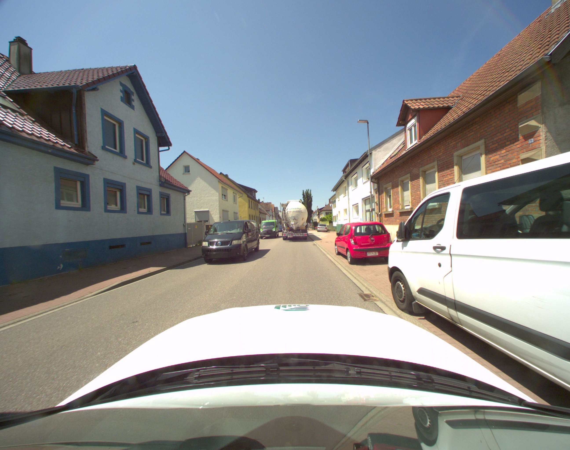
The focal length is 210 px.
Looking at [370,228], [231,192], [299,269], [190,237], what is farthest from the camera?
[231,192]

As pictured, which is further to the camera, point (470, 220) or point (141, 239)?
point (141, 239)

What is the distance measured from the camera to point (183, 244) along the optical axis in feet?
51.8

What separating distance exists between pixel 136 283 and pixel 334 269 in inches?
247

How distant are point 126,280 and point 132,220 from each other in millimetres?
5739

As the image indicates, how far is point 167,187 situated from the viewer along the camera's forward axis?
44.6 ft

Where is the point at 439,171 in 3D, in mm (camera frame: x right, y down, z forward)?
(5828, -1982, 8268)

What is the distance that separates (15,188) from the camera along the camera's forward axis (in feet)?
6.73

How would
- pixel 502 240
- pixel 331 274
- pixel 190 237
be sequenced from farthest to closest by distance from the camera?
pixel 190 237 → pixel 331 274 → pixel 502 240

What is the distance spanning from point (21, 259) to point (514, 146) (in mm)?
9089

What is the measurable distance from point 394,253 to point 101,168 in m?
11.8

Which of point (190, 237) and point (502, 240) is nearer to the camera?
point (502, 240)

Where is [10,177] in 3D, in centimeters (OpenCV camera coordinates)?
(-263, -43, 201)

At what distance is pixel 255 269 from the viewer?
7460 millimetres

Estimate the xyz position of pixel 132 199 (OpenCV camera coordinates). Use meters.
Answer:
(-8.07, -1.24, 11.01)

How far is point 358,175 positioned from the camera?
62.2ft

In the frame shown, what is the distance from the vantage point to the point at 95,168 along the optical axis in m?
9.05

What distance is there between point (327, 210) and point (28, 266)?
250 ft

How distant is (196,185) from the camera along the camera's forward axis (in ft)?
78.5

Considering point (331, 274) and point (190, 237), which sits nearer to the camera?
point (331, 274)

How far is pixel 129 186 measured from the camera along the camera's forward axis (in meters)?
10.9

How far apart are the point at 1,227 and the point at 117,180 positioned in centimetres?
1022

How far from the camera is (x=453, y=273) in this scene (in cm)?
238
